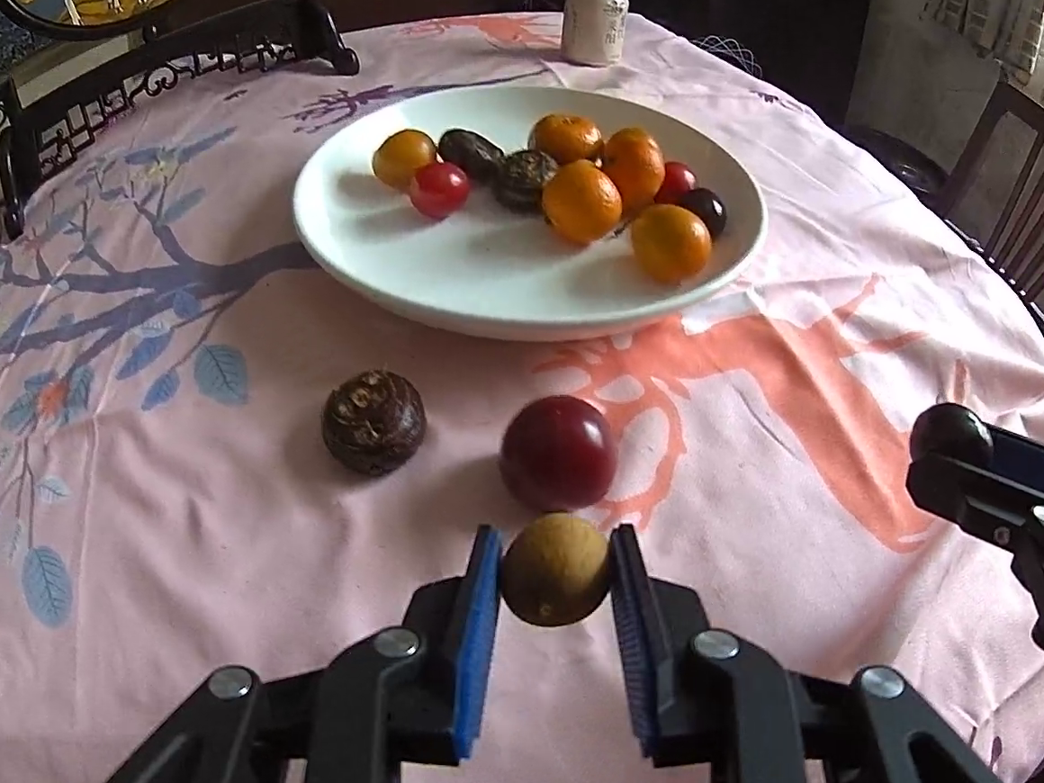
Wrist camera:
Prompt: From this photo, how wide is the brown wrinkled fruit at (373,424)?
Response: 4.0 cm.

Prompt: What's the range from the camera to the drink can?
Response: 45.8 cm.

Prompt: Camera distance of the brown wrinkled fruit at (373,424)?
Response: 18.7 cm.

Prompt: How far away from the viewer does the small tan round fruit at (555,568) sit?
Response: 10.5 cm.

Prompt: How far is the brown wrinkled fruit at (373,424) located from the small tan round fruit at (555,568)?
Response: 10.6 cm.

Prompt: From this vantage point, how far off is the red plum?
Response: 17.5 cm.

